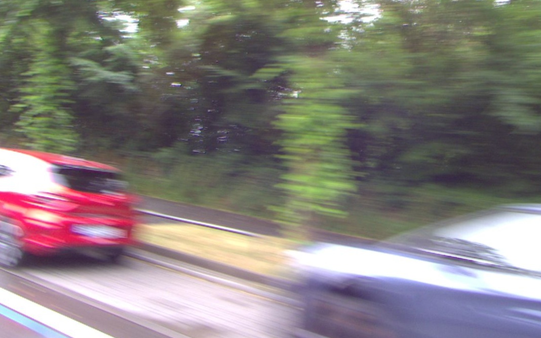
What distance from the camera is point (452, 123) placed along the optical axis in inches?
480

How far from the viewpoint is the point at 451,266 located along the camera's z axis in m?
3.02

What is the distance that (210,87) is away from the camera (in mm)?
17201

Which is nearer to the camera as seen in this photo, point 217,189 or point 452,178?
point 452,178

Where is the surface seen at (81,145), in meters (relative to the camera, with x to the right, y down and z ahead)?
(-7.52, -0.89, 21.41)

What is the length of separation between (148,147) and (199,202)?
198 inches

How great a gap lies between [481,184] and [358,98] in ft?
13.0

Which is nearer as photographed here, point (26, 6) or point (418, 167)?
point (26, 6)

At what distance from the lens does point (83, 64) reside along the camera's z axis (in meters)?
19.6

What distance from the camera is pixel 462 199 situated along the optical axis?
1148cm

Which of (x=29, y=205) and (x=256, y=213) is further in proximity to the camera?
(x=256, y=213)

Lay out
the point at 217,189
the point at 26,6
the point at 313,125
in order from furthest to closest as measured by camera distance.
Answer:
the point at 217,189
the point at 26,6
the point at 313,125

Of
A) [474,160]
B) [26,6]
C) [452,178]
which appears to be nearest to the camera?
[26,6]

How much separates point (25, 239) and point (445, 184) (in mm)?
9553

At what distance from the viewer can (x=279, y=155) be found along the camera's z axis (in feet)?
55.7

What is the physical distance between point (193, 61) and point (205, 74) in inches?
29.3

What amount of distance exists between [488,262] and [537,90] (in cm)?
916

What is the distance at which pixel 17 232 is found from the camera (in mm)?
6448

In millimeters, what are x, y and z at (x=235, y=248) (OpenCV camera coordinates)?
(-566, 1274, 8448)

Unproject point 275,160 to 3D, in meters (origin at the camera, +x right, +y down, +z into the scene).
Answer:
(0.22, -0.27, 16.97)

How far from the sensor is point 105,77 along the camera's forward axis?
1853 cm

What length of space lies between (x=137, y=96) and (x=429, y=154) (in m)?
12.5

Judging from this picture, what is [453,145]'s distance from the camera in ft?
38.6
